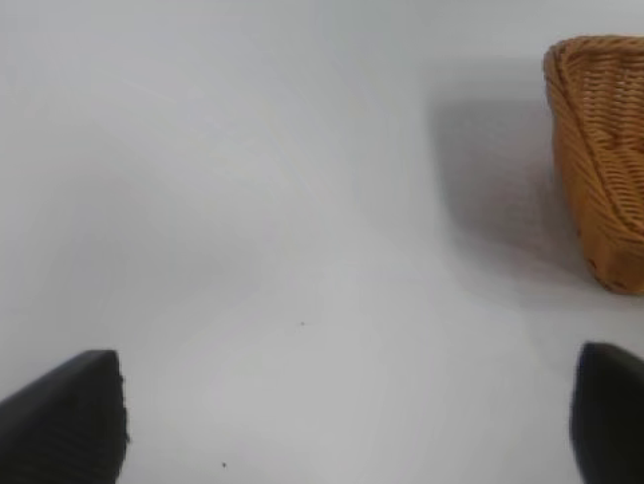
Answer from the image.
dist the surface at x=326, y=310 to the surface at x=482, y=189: 16.0 cm.
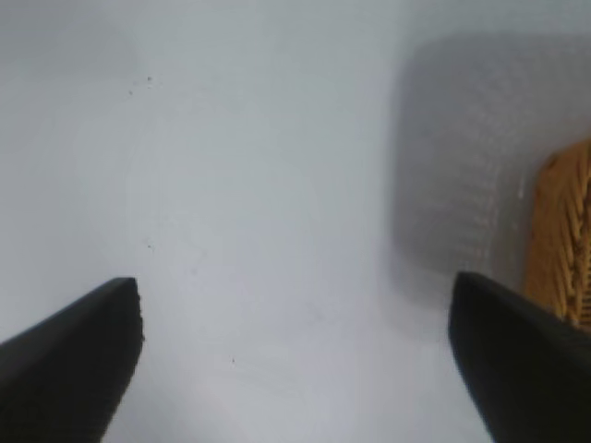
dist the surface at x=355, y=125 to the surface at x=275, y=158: 5.3 cm.
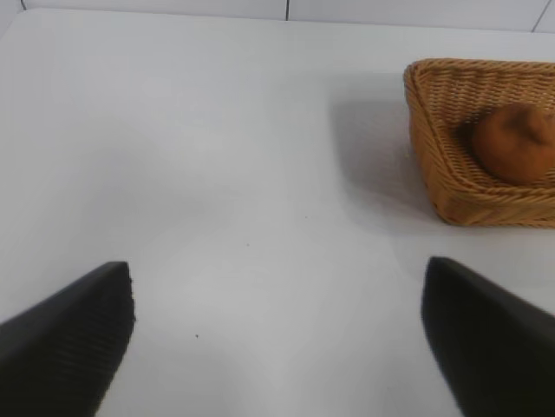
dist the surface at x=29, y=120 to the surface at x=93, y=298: 49.2 cm.
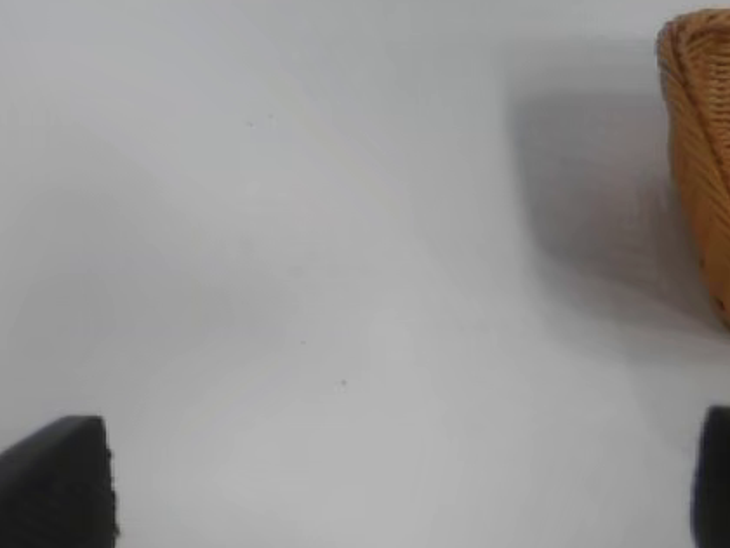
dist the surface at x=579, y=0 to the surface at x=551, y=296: 27.5 cm.
